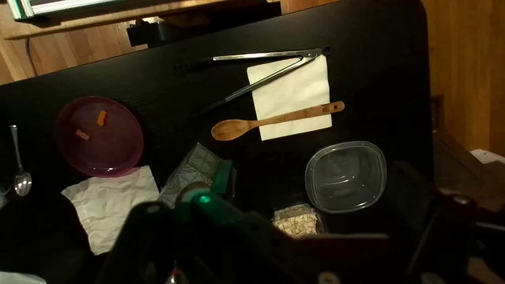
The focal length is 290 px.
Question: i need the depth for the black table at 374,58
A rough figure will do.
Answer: It's roughly 63cm from the lens.

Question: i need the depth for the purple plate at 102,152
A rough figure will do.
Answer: It's roughly 66cm from the lens.

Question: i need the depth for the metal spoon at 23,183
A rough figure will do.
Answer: It's roughly 66cm from the lens.

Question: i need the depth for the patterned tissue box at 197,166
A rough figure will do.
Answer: It's roughly 56cm from the lens.

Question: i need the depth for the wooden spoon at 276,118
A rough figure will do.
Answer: It's roughly 66cm from the lens.

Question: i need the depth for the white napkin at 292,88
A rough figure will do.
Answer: It's roughly 64cm from the lens.

